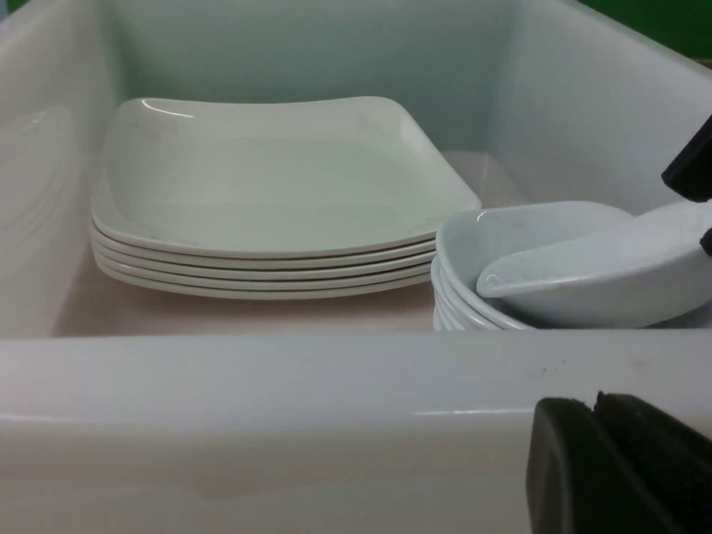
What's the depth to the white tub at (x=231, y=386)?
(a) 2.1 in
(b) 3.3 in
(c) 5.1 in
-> (c) 5.1 in
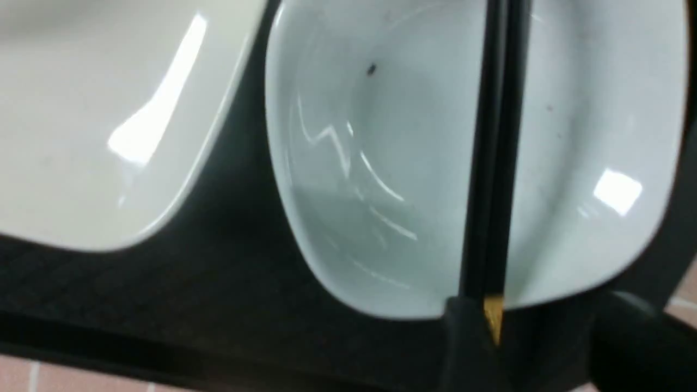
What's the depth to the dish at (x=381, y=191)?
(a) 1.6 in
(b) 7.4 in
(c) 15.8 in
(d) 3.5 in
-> (b) 7.4 in
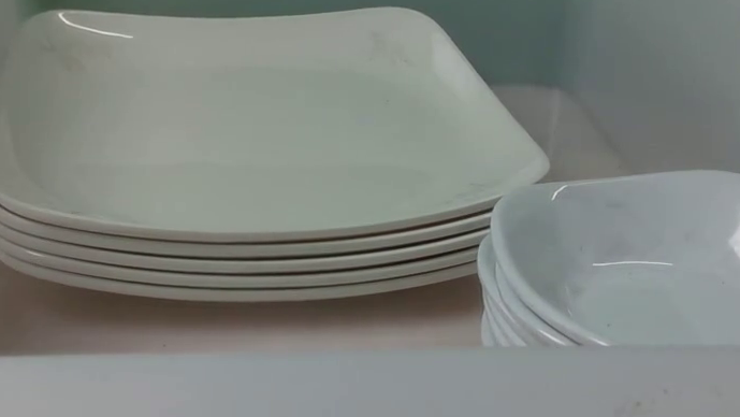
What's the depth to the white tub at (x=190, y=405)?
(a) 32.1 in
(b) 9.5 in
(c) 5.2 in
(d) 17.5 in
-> (c) 5.2 in
